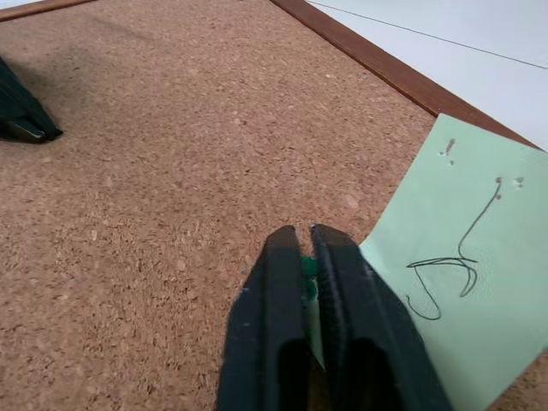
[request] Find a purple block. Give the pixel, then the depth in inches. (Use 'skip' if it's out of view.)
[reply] skip
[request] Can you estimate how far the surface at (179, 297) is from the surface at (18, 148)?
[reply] 4.4in
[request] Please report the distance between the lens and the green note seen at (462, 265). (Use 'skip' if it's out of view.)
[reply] 3.2in
